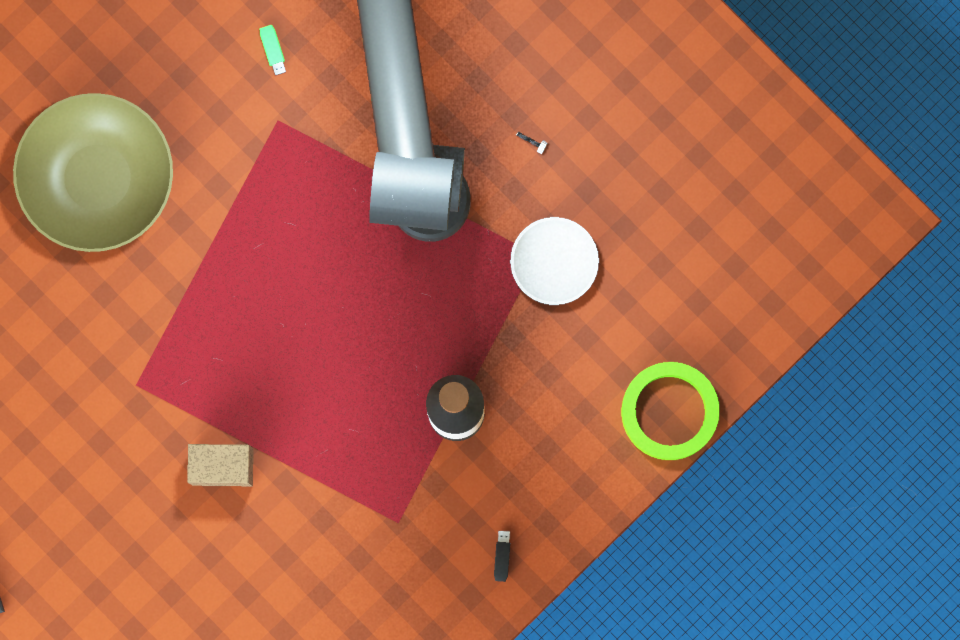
Estimate depth: the spot at pixel (587,268). Tell me briefly. Answer: The spot at pixel (587,268) sits 3.66 meters from the camera.
Does the USB stick @ (272,49) fall at a range of less than 2 meters from the camera? Yes or no? Answer: No
How much distance separates the camera from the box @ (220,465)? Tell me briefly. Answer: Relative to the camera, the box @ (220,465) sits at a depth of 3.59 meters.
